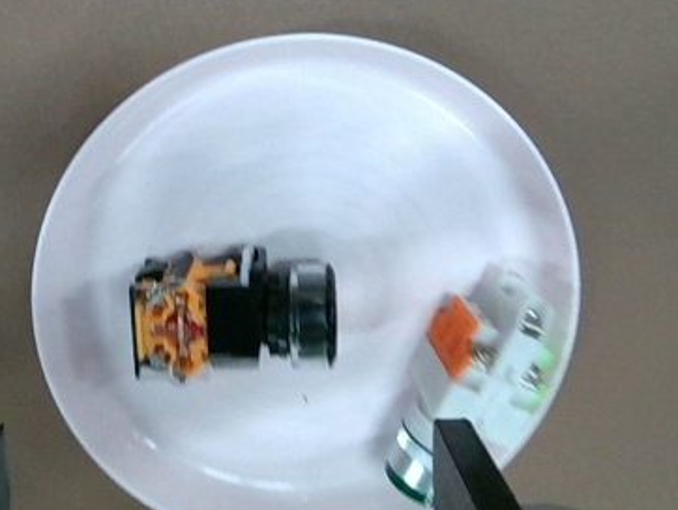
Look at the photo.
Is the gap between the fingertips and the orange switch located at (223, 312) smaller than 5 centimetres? no
